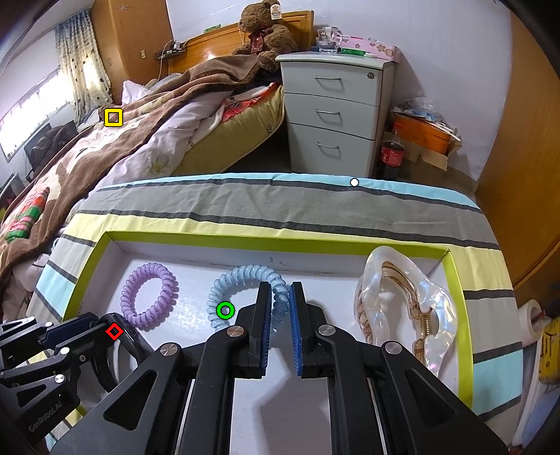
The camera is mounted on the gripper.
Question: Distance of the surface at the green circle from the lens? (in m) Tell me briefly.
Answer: Roughly 0.132 meters.

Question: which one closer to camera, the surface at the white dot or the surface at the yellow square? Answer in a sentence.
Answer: The surface at the white dot is nearer the lens.

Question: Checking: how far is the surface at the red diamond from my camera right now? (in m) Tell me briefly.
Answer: 0.106 meters or so.

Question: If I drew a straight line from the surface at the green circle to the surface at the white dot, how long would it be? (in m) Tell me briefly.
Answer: Approximately 0.165 meters.

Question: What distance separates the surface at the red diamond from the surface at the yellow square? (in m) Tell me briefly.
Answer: Somewhere around 1.548 meters.

